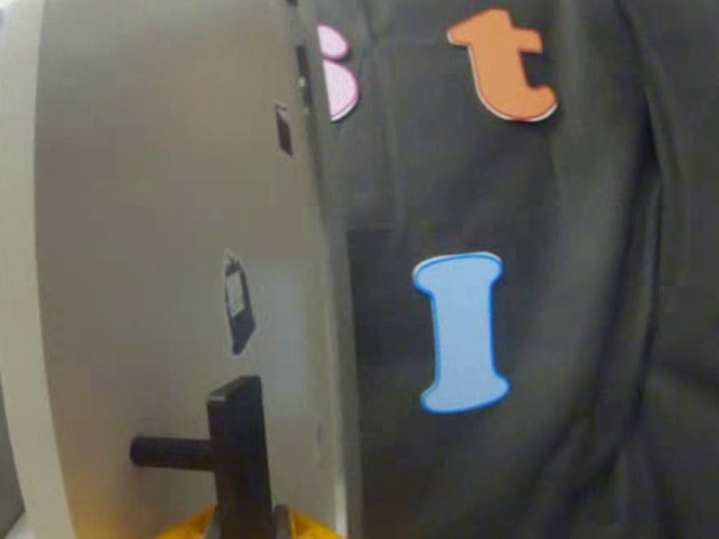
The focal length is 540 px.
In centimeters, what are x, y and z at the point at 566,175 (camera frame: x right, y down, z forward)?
(39.3, -20.2, 96.3)

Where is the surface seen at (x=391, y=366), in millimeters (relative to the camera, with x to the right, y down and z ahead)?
(61, 196, 953)

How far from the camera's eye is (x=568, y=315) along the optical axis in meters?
0.95

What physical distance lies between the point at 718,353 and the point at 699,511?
34.6 cm

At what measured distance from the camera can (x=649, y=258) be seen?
0.96 metres

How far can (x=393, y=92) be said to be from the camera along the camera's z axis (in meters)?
0.96

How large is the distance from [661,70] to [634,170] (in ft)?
0.85

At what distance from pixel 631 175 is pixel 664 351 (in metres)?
0.38

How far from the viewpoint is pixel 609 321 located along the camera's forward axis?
3.113 ft

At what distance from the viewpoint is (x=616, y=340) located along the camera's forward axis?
3.162 feet

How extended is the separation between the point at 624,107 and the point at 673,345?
52.5 centimetres

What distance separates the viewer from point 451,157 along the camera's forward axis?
0.96m

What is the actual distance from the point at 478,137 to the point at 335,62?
310 millimetres

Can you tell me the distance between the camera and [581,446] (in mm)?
977

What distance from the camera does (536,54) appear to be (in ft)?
3.18

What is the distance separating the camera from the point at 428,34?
38.27 inches

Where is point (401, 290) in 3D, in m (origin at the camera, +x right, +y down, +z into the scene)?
(0.075, 0.041, 0.955)

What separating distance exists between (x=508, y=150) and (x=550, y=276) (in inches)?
10.71
